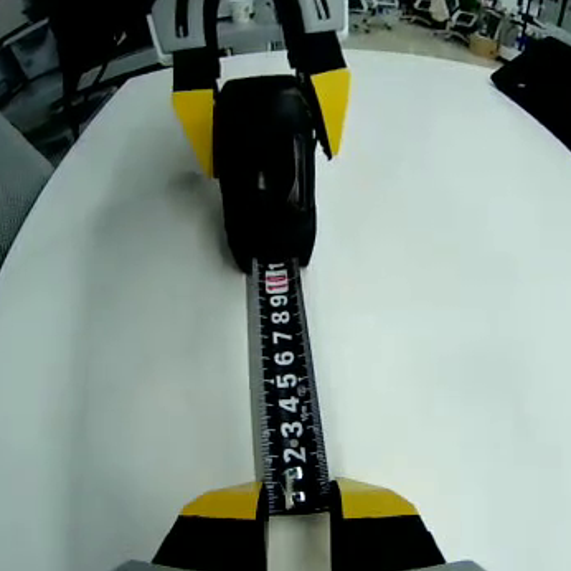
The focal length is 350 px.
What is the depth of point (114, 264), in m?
0.190
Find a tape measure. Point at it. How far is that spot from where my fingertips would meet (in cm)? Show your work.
Where the fingertips would meet: at (299, 479), depth ≈ 12.5 cm
Tape measure: at (292, 454), depth ≈ 12.1 cm
Forward = object depth - fingertip depth = 12.1 - 12.5 = -0.4 cm
Right of the fingertips ≈ -0.3 cm
Down from the fingertips ≈ -1.2 cm
Straight-line distance = √(forward² + right² + down²) = √((-0.4)² + (-0.3)² + (-1.2)²) = 1.3 cm
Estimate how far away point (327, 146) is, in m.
0.166
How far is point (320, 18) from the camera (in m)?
0.123
